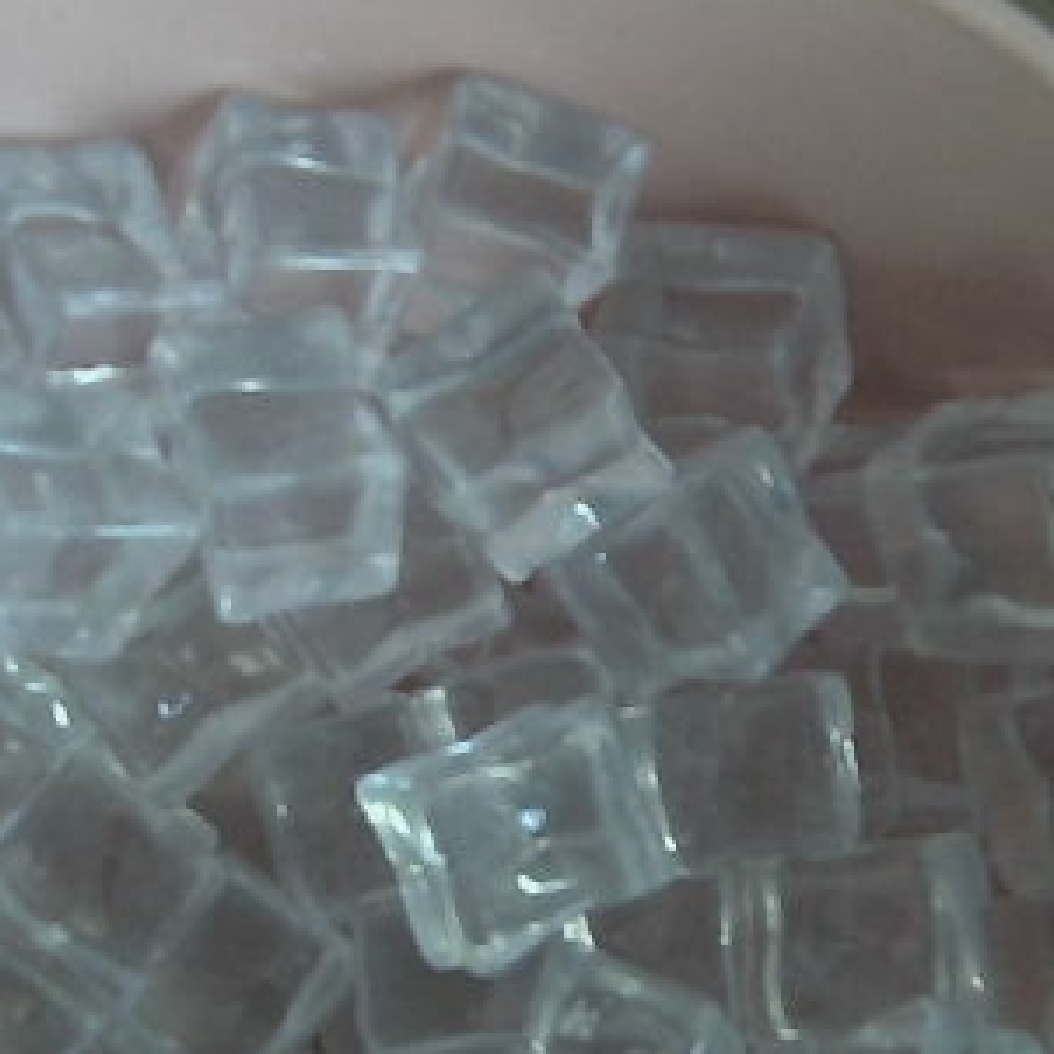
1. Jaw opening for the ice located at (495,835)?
Roughly 22mm
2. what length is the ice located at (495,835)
Roughly 30mm
